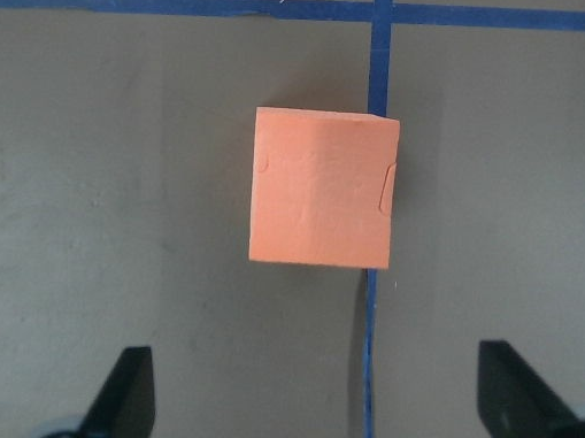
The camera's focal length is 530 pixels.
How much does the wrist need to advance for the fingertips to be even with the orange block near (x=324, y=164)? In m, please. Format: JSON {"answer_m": 0.063}
